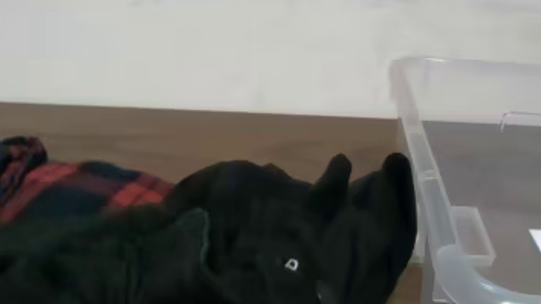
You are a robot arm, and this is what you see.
I need to know if the black garment @ (245, 257) is closer than 0.2 metres to the camera.
No
Say the depth of the spot at pixel (434, 200). [meters]
About 0.211 metres
Let me know the depth of the spot at pixel (489, 291). [meters]
About 0.158 metres
between the spot at pixel (373, 232) and the spot at pixel (488, 118) which is further from camera
The spot at pixel (488, 118)
